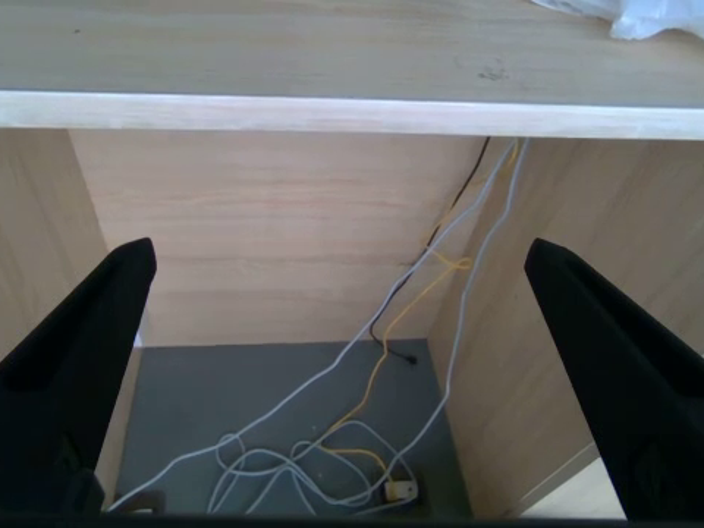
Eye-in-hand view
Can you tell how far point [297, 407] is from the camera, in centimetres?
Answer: About 109.0 centimetres.
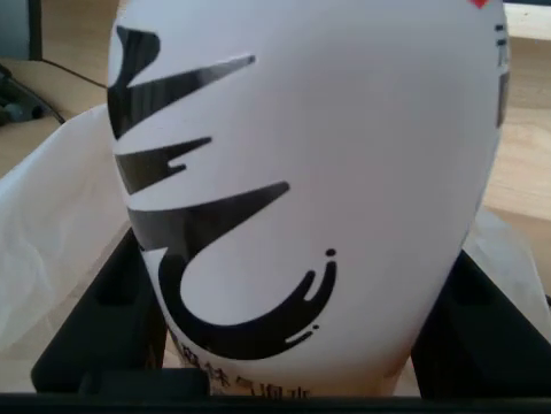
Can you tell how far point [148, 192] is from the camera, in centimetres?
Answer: About 6.5 centimetres.
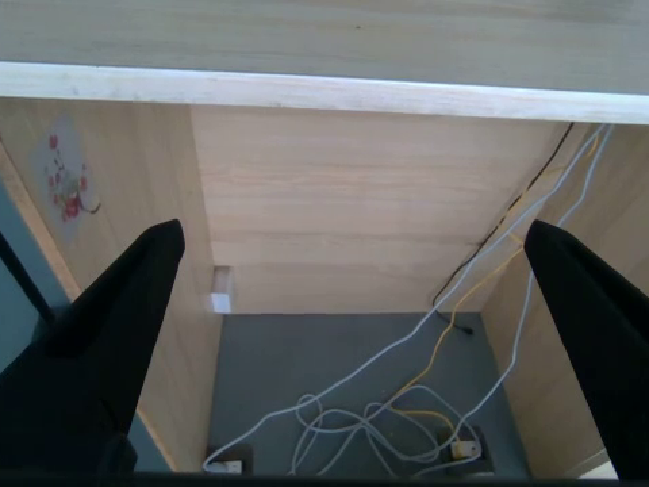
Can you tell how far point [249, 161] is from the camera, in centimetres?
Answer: About 82.5 centimetres.
